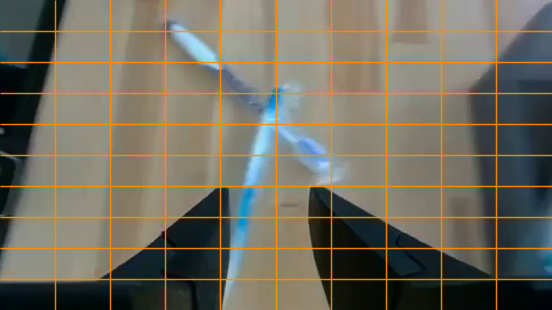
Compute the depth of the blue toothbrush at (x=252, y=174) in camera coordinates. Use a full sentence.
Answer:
From the look of it, the blue toothbrush at (x=252, y=174) is 26.9 centimeters from the camera.
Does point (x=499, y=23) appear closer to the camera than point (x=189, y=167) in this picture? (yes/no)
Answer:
no
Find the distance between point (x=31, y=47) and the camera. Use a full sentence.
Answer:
Point (x=31, y=47) appears at a camera distance of 29.7 centimeters.
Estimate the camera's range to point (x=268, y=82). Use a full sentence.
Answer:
Measured from the camera, point (x=268, y=82) is 29.8 centimeters away.
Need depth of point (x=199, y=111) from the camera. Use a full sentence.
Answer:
The depth at point (x=199, y=111) is 28.7 centimeters.
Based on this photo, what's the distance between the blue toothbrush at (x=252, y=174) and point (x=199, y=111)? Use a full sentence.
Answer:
The vector from the blue toothbrush at (x=252, y=174) to point (x=199, y=111) has a length of 6.7 centimeters.
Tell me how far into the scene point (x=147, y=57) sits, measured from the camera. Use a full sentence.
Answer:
Point (x=147, y=57) sits 29.8 centimeters from the camera.
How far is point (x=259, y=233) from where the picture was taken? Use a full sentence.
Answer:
Relative to the camera, point (x=259, y=233) sits at a depth of 26.4 centimeters.
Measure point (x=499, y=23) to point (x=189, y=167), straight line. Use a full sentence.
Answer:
Point (x=189, y=167) lies at a distance from point (x=499, y=23) of about 28.7 centimeters.
